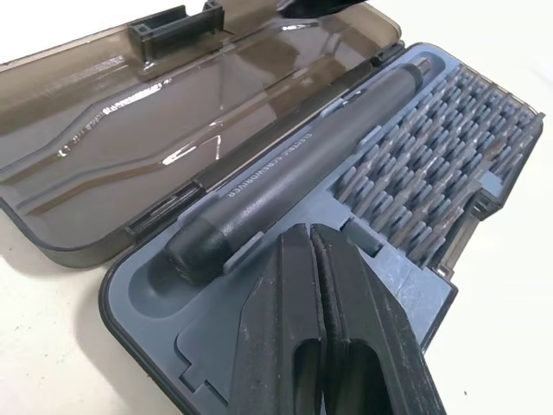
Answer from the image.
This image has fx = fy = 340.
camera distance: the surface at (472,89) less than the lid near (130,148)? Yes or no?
no

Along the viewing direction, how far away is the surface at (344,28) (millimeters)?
193 millimeters

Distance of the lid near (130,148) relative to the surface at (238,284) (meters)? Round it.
0.06 meters

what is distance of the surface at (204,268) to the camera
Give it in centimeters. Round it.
10 centimeters

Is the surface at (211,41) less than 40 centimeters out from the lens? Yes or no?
yes

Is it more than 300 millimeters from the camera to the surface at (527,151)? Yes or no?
no

